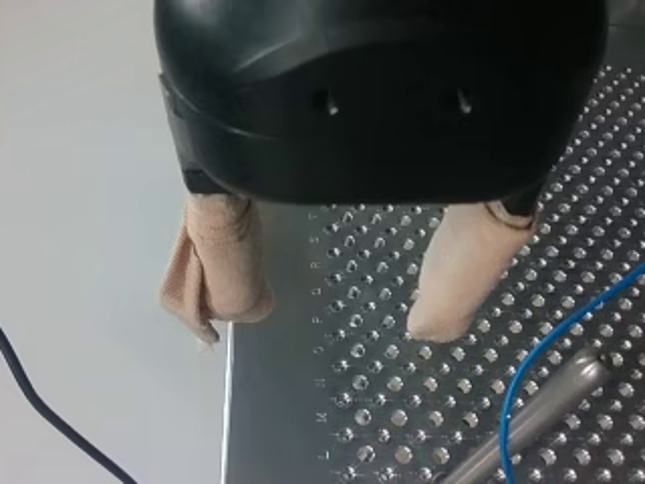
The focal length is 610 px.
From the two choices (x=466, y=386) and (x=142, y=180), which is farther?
(x=142, y=180)

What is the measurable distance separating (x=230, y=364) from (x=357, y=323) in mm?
81

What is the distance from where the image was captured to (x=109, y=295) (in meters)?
0.36

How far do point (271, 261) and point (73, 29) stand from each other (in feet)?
0.93

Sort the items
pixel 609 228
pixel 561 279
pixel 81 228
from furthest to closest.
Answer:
pixel 609 228, pixel 561 279, pixel 81 228

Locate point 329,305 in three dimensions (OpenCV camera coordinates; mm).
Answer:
(4, 39, 373)

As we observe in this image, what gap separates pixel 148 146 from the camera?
437mm

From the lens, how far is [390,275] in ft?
1.28

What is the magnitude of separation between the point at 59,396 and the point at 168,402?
0.06 meters

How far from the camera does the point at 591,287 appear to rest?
40.9 centimetres

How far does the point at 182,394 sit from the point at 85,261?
0.11 metres

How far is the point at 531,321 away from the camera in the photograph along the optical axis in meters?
0.39

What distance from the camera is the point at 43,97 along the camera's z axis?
453mm

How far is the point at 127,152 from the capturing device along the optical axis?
1.412ft

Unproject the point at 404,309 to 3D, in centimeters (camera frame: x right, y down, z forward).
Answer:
(5.1, 4.2, 38.1)

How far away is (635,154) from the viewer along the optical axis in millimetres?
499

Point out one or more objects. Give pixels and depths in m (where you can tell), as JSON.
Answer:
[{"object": "metal post", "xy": [533, 414], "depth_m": 0.217}, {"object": "cable", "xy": [581, 311]}]
